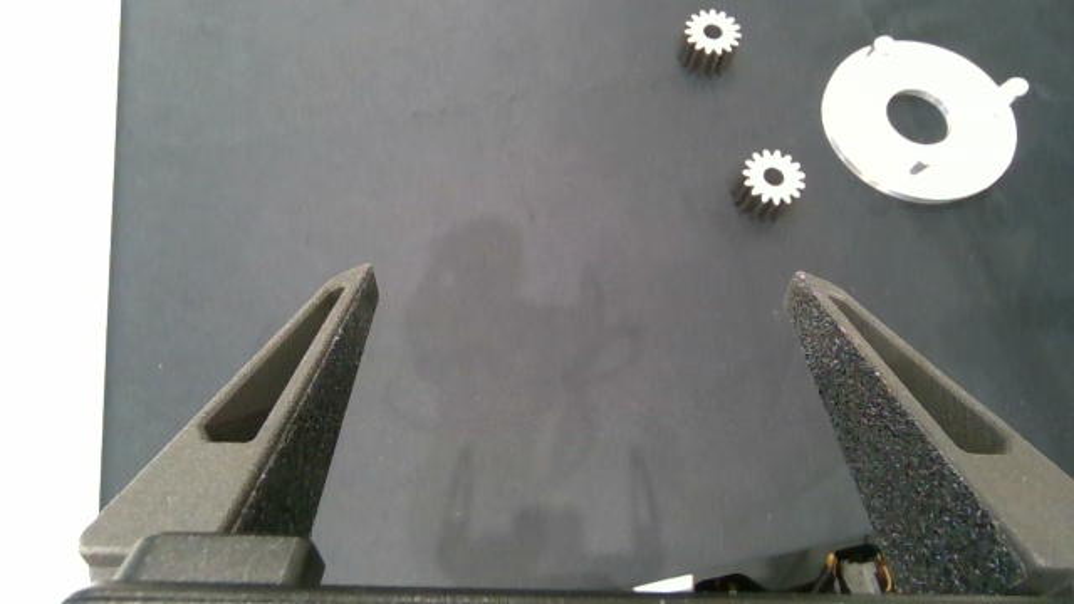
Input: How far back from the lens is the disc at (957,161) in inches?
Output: 16 in.
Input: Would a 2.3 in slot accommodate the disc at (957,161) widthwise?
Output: No.
